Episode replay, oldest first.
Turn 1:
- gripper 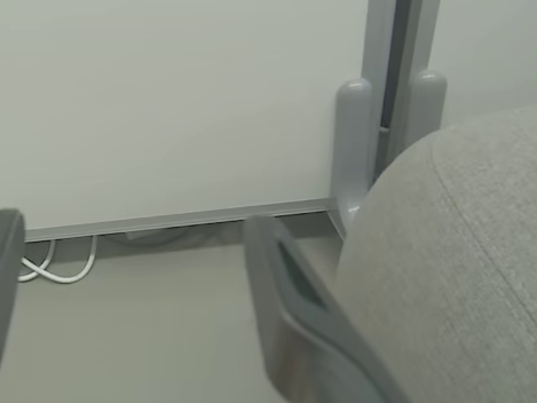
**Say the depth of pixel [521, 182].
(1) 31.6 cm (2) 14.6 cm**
(1) 31.6 cm

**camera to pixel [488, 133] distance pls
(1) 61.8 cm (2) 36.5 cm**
(2) 36.5 cm

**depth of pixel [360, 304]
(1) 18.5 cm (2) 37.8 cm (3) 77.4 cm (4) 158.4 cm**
(2) 37.8 cm

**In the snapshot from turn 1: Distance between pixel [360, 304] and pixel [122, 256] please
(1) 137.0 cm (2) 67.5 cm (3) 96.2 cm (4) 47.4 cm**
(4) 47.4 cm

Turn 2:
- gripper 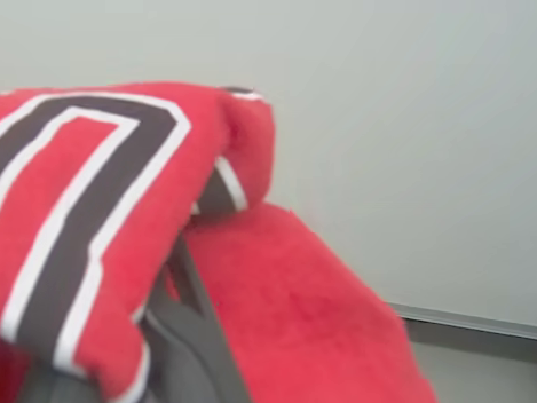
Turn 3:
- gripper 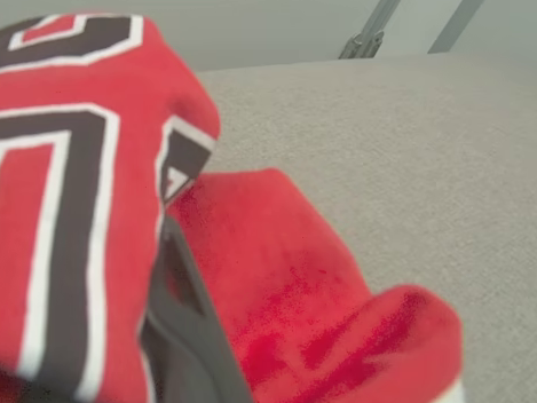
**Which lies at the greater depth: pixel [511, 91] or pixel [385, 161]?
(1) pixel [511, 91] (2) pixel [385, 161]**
(1) pixel [511, 91]

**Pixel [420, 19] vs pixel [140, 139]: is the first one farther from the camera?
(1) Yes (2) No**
(1) Yes

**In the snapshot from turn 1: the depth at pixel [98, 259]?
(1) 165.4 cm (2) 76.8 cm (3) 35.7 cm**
(2) 76.8 cm

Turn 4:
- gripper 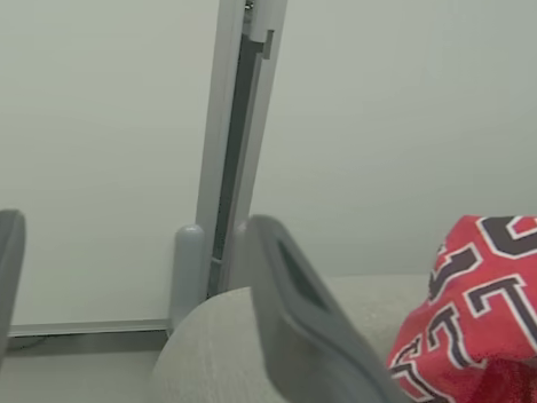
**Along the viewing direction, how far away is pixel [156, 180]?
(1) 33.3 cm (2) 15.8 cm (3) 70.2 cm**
(3) 70.2 cm

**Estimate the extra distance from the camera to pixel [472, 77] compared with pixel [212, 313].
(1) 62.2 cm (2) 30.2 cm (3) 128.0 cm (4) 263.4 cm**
(2) 30.2 cm

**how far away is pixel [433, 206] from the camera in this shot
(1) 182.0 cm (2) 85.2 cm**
(2) 85.2 cm

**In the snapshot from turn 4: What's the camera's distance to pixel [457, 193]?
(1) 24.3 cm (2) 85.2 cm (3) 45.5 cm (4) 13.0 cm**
(2) 85.2 cm

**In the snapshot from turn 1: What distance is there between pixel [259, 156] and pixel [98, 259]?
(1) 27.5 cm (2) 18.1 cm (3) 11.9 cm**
(1) 27.5 cm

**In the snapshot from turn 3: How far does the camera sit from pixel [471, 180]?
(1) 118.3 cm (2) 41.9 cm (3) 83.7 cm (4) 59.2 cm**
(2) 41.9 cm

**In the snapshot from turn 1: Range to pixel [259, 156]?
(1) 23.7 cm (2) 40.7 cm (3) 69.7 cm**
(3) 69.7 cm

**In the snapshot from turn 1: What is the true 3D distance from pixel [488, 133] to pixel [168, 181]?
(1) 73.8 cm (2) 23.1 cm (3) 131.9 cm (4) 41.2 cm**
(4) 41.2 cm

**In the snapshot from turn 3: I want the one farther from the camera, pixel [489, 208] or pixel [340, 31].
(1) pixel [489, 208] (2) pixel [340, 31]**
(2) pixel [340, 31]

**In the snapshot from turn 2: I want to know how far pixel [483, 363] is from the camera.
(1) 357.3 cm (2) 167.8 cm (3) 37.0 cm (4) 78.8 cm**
(4) 78.8 cm

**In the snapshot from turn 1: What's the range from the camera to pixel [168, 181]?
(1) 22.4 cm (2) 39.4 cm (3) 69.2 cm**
(3) 69.2 cm

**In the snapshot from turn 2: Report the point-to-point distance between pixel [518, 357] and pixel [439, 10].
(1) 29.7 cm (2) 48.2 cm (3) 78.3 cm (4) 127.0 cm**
(2) 48.2 cm

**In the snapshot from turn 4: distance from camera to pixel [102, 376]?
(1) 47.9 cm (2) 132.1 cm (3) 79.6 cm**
(3) 79.6 cm

